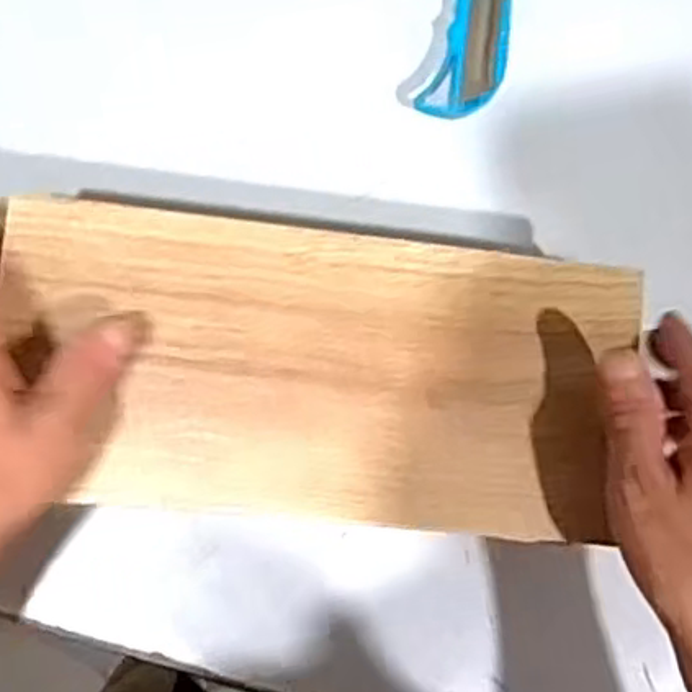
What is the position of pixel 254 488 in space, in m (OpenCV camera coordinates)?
(-0.043, 0.067, 0.445)

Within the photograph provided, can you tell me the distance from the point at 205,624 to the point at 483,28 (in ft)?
1.201

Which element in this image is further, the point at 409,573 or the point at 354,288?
the point at 409,573

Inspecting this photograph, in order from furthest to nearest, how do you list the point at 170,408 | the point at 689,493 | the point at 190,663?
the point at 190,663 > the point at 170,408 > the point at 689,493

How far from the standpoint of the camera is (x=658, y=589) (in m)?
0.392

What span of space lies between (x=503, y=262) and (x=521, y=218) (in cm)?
9.9

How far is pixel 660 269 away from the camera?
21.94 inches

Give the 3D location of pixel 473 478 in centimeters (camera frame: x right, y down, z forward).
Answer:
(5.9, 6.2, 44.9)

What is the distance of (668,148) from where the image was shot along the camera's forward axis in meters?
0.574

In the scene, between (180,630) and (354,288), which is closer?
(354,288)

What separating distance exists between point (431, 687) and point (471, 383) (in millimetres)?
186

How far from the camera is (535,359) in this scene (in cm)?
45.8

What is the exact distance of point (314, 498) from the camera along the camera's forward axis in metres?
0.447

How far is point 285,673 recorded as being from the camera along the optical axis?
1.696ft

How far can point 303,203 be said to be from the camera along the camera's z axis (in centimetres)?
55.7

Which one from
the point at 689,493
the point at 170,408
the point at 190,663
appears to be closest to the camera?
the point at 689,493

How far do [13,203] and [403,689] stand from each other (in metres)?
0.326

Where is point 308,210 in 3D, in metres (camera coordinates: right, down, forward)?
(-0.022, -0.078, 0.556)

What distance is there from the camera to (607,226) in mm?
561

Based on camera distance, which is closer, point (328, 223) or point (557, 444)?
point (557, 444)

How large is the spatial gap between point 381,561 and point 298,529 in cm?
5.0

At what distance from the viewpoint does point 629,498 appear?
399 millimetres

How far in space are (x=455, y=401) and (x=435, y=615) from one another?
0.482 ft
